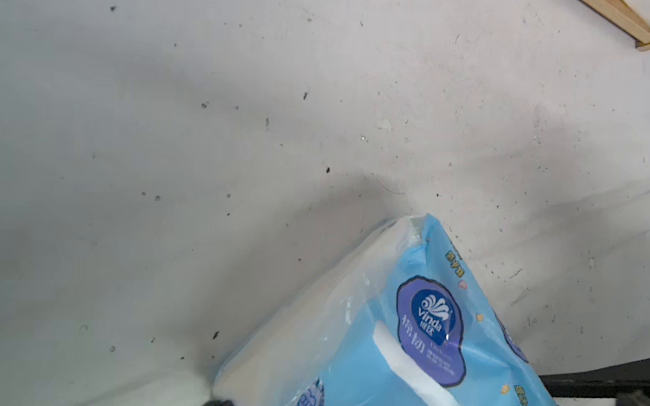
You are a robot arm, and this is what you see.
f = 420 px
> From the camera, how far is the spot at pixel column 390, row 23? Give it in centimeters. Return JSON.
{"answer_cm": 21.1}
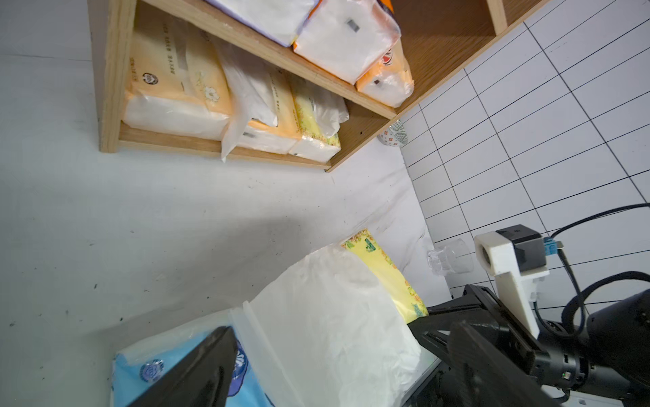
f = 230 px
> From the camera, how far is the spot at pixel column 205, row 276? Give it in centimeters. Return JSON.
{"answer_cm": 24.5}
